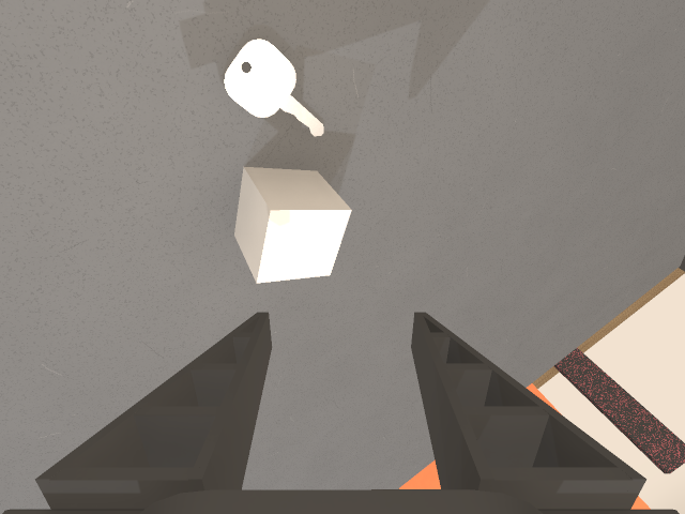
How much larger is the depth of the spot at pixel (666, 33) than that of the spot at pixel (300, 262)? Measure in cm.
8.2 cm.
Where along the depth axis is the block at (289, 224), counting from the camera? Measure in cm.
16.0 cm.
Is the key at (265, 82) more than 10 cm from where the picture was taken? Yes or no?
Yes.
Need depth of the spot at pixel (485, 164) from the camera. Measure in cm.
25.6 cm.
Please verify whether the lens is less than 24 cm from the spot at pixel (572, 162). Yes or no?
No.
